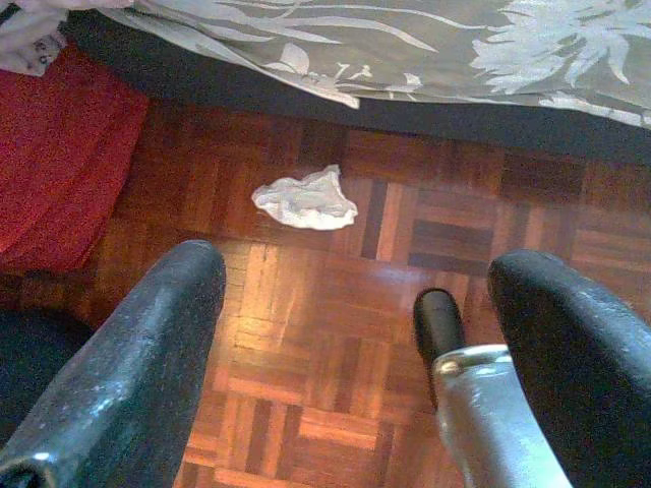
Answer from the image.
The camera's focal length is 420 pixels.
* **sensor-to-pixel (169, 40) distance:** 17.1in.
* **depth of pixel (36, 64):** 19.3in.
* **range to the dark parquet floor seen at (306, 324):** 27.1in.
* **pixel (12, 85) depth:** 18.4in.
